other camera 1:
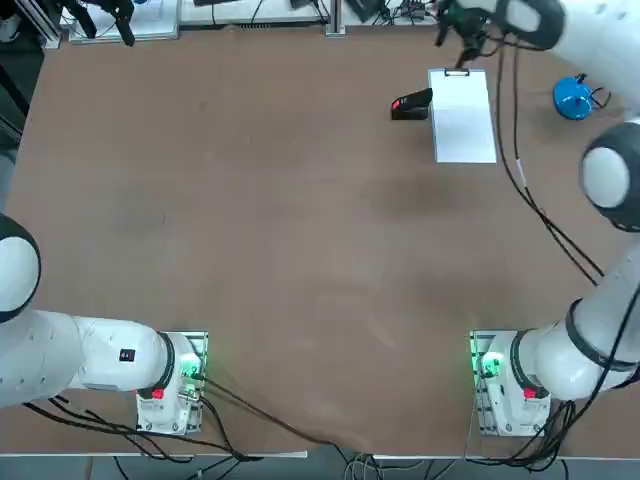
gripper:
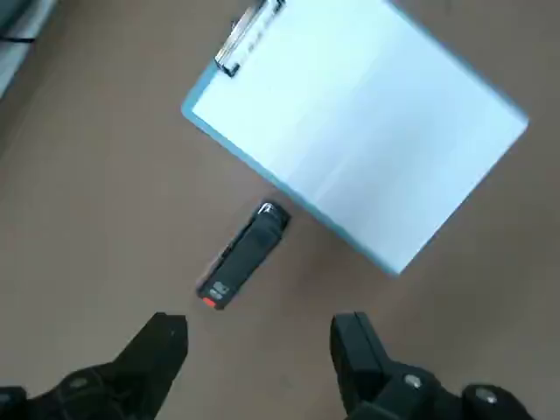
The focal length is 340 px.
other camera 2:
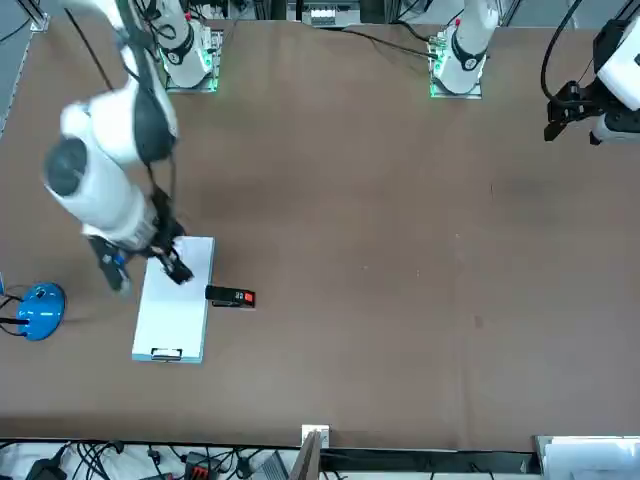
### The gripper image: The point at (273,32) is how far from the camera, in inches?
13.8 inches.

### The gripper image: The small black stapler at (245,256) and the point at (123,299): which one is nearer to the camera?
The small black stapler at (245,256).

